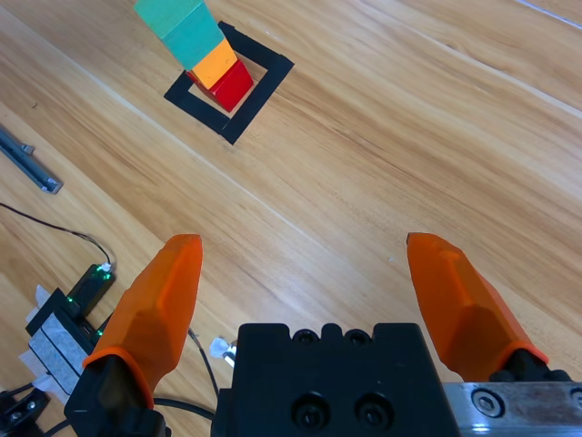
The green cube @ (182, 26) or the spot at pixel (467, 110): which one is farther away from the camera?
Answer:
the spot at pixel (467, 110)
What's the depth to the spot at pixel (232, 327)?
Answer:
approx. 32.8 cm
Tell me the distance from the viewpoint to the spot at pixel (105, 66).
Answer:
approx. 40.3 cm
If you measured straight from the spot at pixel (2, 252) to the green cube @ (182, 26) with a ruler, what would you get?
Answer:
approx. 33.0 cm
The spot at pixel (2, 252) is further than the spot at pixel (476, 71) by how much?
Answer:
approx. 7.5 cm
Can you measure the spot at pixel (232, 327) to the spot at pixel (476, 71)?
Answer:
approx. 32.0 cm
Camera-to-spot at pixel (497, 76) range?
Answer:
approx. 31.3 cm
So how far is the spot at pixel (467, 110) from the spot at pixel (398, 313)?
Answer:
approx. 18.9 cm
